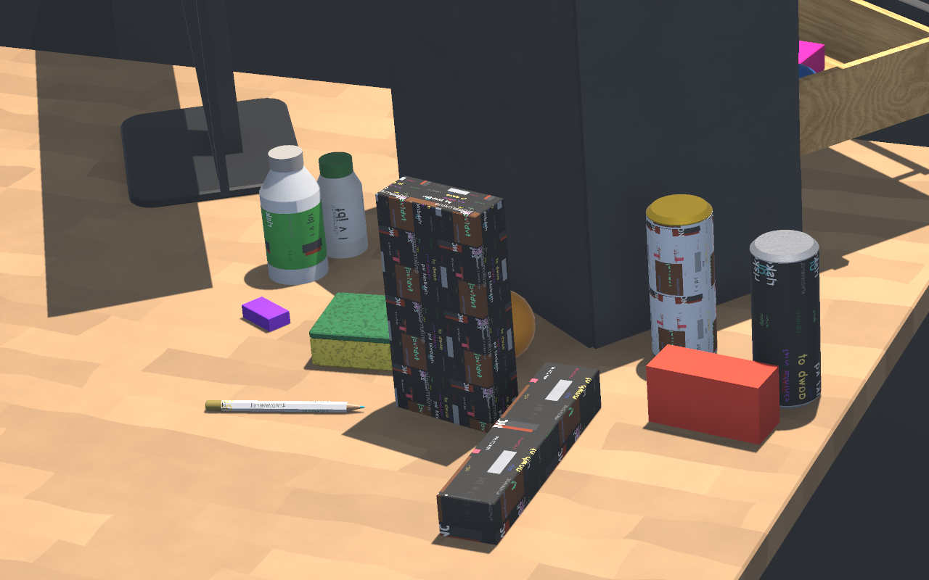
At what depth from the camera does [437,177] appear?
2304mm

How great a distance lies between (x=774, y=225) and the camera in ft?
7.246

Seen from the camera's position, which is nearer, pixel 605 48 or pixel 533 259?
pixel 605 48

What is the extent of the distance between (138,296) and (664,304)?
49.7 cm

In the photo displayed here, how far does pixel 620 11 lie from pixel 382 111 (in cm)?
63.8

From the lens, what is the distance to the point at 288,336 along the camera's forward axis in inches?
87.17

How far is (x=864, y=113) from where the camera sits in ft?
7.350

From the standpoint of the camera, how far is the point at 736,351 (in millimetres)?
2131

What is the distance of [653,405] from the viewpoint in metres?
2.029

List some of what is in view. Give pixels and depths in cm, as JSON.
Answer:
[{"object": "block", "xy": [713, 394], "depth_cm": 199.4}, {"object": "box", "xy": [448, 301], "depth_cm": 200.6}]

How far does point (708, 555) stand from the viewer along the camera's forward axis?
1.859 meters

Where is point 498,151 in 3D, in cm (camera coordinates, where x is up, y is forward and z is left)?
(11.6, 219.0, -2.9)

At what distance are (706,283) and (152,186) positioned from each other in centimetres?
64.7

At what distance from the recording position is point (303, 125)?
2.627 m

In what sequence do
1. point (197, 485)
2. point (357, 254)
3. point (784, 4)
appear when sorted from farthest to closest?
point (357, 254)
point (784, 4)
point (197, 485)

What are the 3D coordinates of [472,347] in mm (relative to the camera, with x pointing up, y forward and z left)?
(-45, 2011, -6)

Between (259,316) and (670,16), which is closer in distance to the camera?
(670,16)

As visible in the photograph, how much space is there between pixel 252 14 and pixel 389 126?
27.9cm
